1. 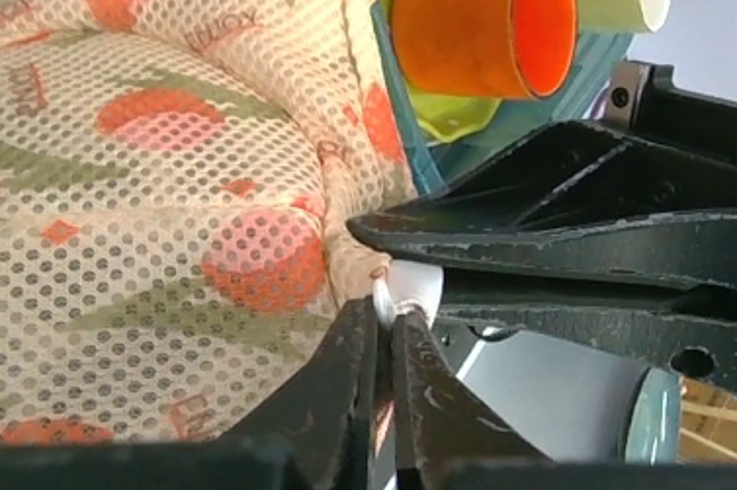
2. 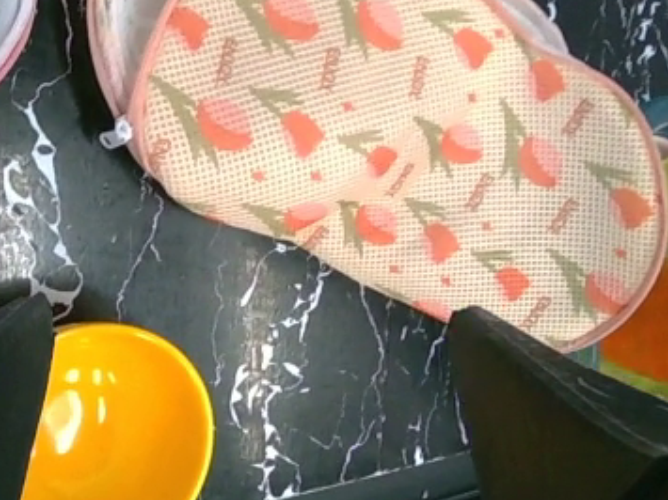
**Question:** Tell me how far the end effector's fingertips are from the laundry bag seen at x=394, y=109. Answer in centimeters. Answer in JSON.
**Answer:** {"value_cm": 23.8}

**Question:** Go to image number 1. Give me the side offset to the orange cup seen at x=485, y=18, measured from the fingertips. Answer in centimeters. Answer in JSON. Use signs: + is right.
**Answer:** {"right_cm": 4.7}

